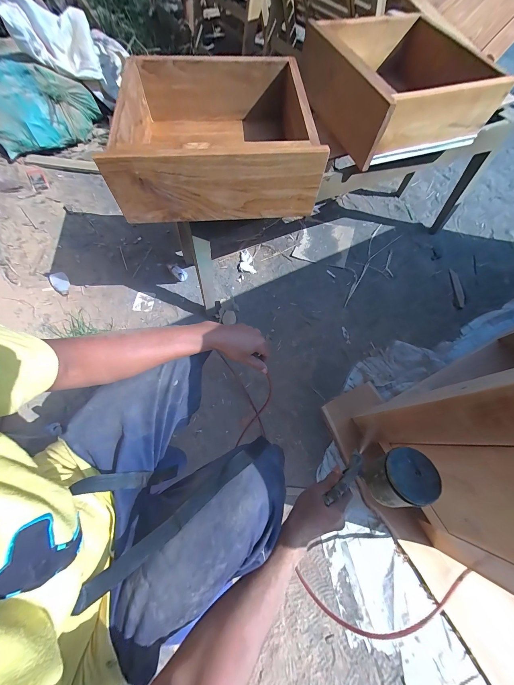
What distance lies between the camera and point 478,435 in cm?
40.1

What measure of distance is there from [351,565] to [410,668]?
0.225m

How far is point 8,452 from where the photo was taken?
0.855ft

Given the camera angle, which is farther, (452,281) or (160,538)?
(452,281)

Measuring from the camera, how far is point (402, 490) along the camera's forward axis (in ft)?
1.224

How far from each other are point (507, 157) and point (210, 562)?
2.124 m

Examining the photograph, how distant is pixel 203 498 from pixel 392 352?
2.709 ft

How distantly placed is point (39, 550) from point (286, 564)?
0.341 m

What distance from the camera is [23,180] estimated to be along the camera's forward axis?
115.7cm

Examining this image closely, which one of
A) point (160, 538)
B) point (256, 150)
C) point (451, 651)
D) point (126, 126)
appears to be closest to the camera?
point (160, 538)

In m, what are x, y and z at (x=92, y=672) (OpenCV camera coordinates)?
(-0.207, 0.414, 0.307)

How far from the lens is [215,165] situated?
1.513 feet

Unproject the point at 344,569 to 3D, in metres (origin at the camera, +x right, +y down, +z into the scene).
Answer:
(0.241, 0.624, 0.678)

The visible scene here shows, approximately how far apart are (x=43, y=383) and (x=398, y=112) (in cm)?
84.4

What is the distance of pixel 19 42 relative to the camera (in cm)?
108.4

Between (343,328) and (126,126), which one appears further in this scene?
(343,328)

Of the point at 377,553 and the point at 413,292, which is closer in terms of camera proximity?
the point at 377,553

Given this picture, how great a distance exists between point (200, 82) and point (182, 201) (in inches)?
13.77

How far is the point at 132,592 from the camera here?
32.9 cm

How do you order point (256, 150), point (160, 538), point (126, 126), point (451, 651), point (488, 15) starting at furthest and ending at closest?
point (488, 15) > point (451, 651) > point (126, 126) > point (256, 150) > point (160, 538)

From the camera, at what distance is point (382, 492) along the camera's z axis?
0.420 metres

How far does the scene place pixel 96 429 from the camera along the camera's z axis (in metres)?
0.428

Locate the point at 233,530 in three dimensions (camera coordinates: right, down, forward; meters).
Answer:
(-0.033, 0.263, 0.344)
